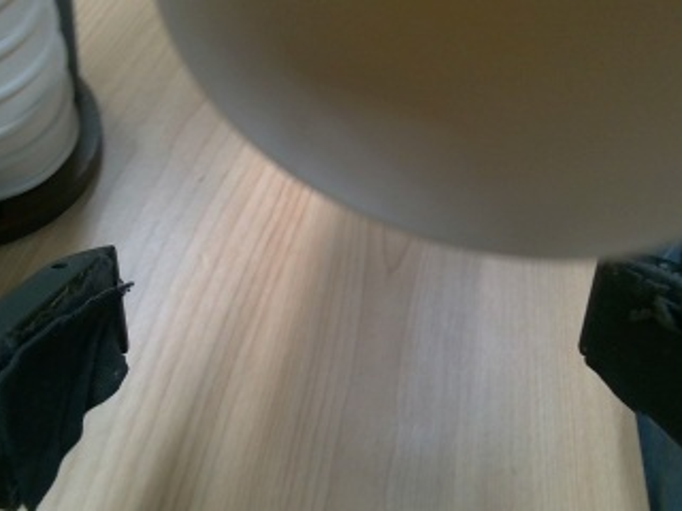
Q: please estimate depth for the surface at <99, 24>
A: Looks like 0.229 m.
Q: Could you estimate how far the surface at <105, 490> is from the camera?
A: It's about 0.138 m away.
Q: In this image, is the surface at <597, 429> over 0.36 m away from the camera? Write 1 for yes and 0 for no.
A: 0
Q: Who is nearer to the camera, the surface at <376, 380> or the surface at <182, 392>?
A: The surface at <182, 392> is in front.
Q: Where along the depth axis is the surface at <67, 147>, counting from the camera?
A: The camera is 0.171 m from the surface at <67, 147>.
Q: Determine whether the surface at <352, 454> is positioned at a distance of less than 0.3 m from the camera. Write 1 for yes and 0 for no.
A: 1
